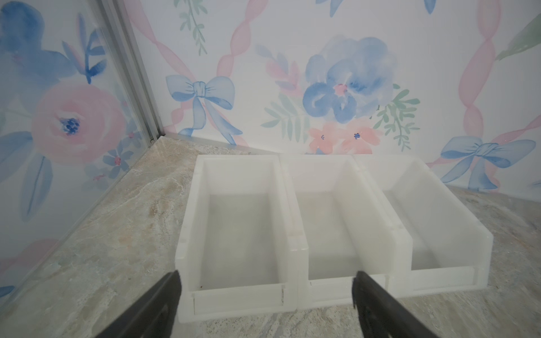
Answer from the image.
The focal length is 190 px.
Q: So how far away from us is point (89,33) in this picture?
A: About 299 millimetres
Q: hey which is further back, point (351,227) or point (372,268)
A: Point (351,227)
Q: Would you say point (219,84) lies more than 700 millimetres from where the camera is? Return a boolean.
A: False
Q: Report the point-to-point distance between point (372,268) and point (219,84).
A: About 387 millimetres
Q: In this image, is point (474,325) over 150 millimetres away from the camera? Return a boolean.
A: True
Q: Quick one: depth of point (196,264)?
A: About 230 millimetres
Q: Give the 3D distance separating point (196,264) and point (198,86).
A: About 313 millimetres
